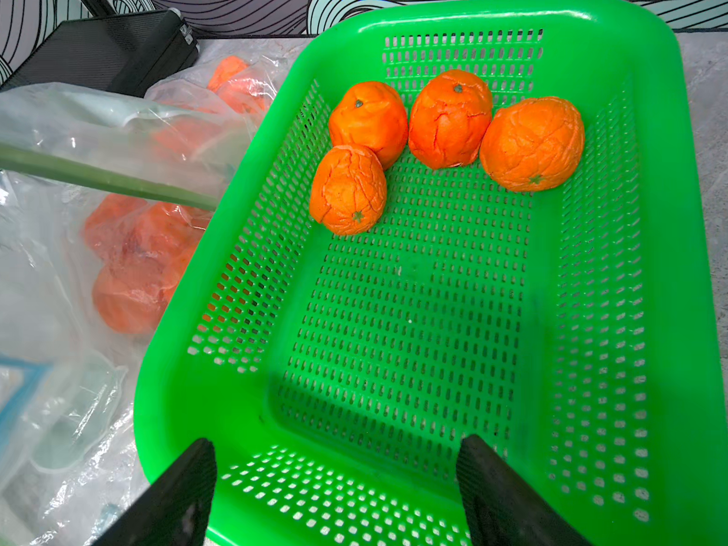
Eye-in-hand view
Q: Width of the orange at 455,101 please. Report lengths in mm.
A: 64mm
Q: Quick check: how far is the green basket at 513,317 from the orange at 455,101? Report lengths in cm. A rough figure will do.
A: 17cm
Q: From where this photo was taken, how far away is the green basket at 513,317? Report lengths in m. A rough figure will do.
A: 0.24m
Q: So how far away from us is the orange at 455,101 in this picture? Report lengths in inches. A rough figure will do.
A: 10in
